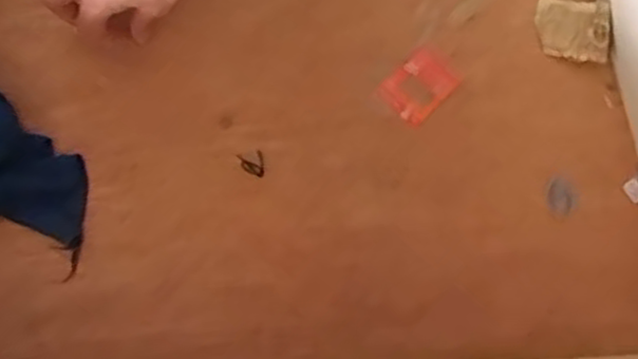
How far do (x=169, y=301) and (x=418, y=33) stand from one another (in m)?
0.276

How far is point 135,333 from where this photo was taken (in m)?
0.518

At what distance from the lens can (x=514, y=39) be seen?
1.971 feet

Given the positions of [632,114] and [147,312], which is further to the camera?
[632,114]

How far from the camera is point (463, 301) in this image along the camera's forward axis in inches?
21.52

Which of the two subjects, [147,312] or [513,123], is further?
[513,123]

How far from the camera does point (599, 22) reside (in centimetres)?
59.3

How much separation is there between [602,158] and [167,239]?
32.3 cm

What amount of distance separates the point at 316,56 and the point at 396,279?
17.9cm

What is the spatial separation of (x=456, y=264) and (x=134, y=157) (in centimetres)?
24.4

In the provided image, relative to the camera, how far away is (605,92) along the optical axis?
1.936ft

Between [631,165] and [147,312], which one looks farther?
[631,165]

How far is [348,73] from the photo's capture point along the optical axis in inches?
23.18

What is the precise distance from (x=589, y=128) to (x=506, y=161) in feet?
0.232

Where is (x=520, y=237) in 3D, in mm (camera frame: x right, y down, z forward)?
(143, 40, 560)

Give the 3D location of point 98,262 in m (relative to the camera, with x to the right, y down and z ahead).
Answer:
(-0.152, 0.056, 0.533)

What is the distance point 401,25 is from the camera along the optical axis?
601mm

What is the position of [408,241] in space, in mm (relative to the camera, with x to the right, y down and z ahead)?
(63, 42, 554)

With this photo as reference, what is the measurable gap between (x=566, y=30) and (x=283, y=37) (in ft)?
0.727

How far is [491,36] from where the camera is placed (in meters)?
0.599

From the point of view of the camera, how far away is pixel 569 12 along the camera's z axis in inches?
23.71
